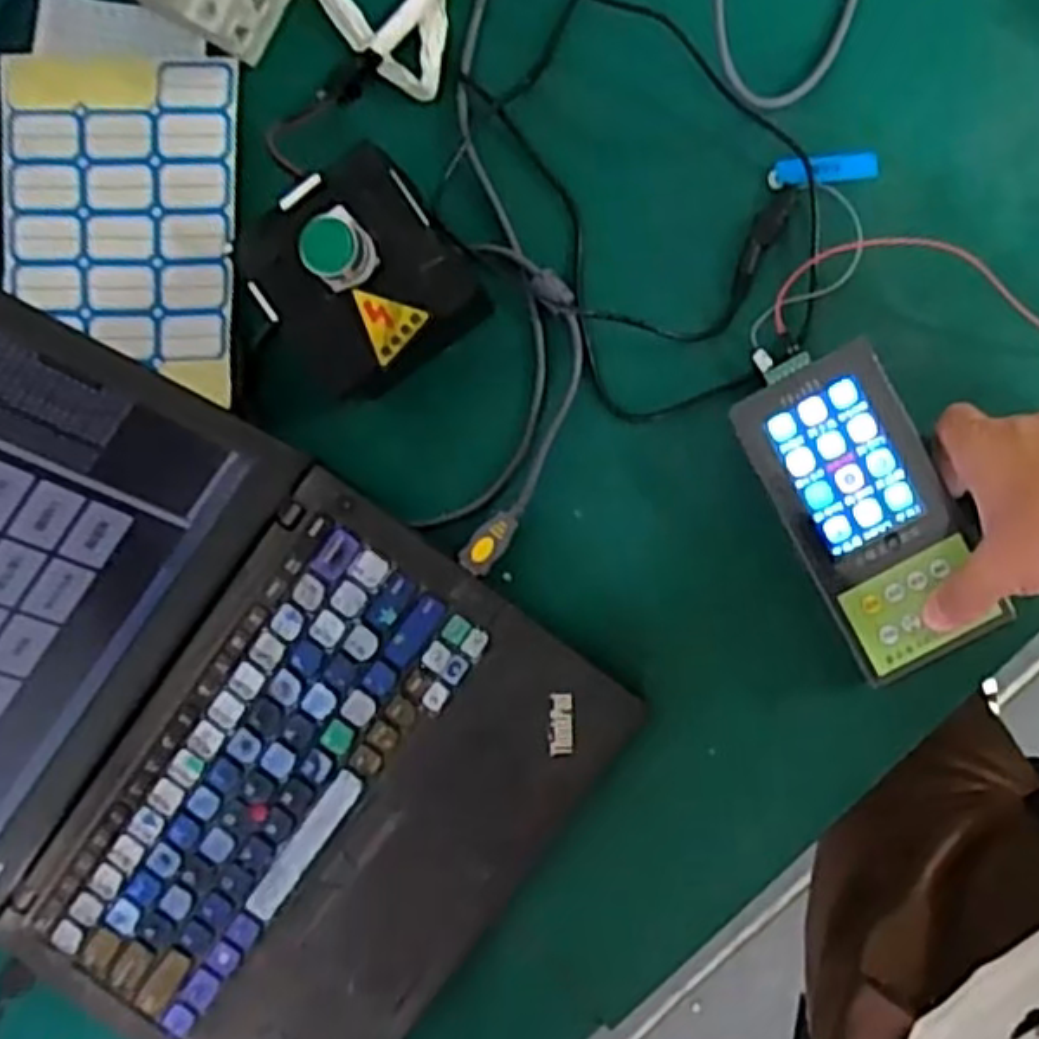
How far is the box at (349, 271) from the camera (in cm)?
49.4
